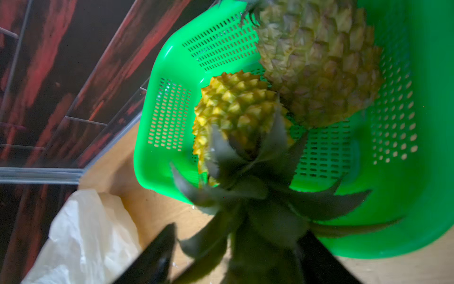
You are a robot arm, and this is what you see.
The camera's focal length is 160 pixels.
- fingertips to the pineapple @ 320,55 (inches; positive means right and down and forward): (+2.7, -3.5, +3.3)
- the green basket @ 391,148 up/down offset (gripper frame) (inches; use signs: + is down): -0.9
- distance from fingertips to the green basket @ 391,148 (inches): 5.6
